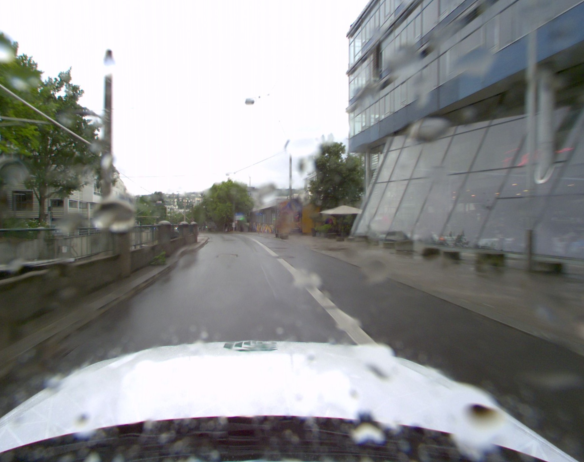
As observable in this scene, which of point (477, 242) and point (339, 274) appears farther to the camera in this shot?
point (477, 242)

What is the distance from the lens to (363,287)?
7.37m

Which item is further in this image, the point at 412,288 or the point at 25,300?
the point at 412,288

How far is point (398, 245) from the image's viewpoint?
1652 centimetres

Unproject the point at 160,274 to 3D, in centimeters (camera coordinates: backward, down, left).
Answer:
(-885, 122, 377)

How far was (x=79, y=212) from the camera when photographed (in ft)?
169

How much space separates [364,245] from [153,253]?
39.7 feet

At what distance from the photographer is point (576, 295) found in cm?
693

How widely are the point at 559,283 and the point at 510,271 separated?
2105mm

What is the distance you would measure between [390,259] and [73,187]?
39.7 meters

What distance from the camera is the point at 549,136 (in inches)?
556

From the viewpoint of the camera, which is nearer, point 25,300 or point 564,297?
point 25,300

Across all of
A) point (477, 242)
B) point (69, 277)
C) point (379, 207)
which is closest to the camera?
point (69, 277)

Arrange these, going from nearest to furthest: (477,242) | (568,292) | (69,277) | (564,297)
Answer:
(69,277) < (564,297) < (568,292) < (477,242)

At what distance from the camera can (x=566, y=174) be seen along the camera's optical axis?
540 inches

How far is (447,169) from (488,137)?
240cm

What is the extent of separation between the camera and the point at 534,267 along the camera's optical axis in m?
10.3

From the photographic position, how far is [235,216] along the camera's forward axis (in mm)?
72041

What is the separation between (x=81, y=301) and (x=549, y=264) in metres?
11.8

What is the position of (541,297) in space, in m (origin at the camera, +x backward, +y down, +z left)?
(-6.68, 1.16, -4.45)

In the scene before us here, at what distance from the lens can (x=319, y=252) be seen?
15214 mm

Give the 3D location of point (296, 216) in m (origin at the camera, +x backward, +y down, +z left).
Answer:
(-39.55, -1.81, -0.34)

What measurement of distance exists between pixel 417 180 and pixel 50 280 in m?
21.3
